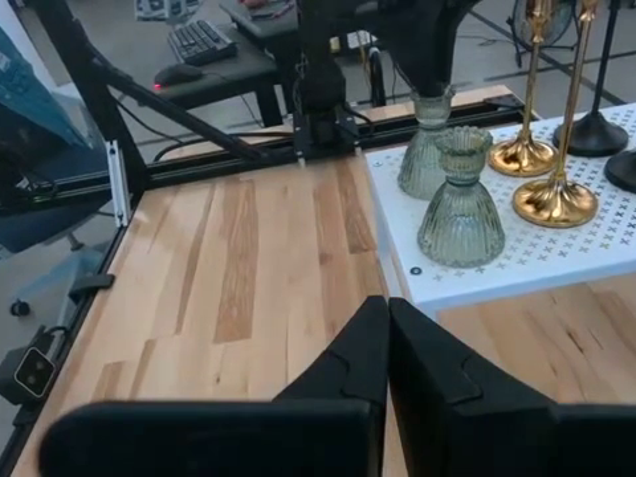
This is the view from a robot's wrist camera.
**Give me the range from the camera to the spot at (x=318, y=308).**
52.7 centimeters

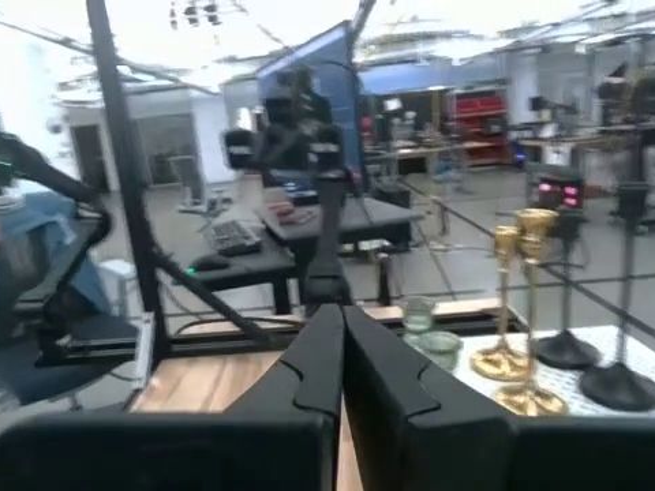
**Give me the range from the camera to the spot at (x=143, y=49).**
433.5 centimeters

